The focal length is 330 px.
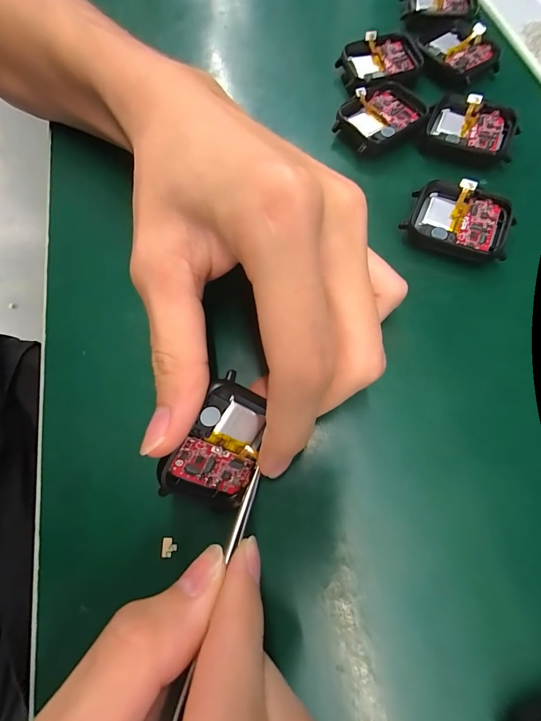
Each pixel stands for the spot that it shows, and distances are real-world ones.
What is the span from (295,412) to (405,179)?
15.6cm

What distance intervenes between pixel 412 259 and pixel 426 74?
0.409 ft

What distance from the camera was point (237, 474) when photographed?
126mm

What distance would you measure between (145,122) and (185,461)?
127 mm

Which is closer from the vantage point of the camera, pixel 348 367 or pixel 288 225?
pixel 288 225

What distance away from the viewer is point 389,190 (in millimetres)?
178

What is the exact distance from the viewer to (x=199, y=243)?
11.2cm

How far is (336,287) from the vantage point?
10.0cm

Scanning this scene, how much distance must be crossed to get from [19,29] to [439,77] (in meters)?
0.228

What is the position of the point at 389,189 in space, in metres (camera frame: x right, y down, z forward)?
(0.065, -0.093, 0.178)

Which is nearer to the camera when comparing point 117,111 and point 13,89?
point 117,111

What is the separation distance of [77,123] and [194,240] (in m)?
0.135

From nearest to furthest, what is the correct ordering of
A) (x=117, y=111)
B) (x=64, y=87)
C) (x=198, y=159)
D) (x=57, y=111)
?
(x=198, y=159)
(x=117, y=111)
(x=64, y=87)
(x=57, y=111)

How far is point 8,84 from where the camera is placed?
0.611ft

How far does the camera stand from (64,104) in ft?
0.548

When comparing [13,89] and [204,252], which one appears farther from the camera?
[13,89]

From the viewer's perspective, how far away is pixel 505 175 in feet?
0.569

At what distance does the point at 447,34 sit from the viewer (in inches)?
7.89

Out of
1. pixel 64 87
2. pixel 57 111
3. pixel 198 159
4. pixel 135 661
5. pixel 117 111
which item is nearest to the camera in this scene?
pixel 135 661

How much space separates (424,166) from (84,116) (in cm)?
17.9

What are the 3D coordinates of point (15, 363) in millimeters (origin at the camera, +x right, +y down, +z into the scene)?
(-249, 3, 320)

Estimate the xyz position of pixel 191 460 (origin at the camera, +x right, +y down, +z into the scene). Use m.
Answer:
(-0.028, 0.035, 0.117)

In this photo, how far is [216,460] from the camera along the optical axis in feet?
0.396
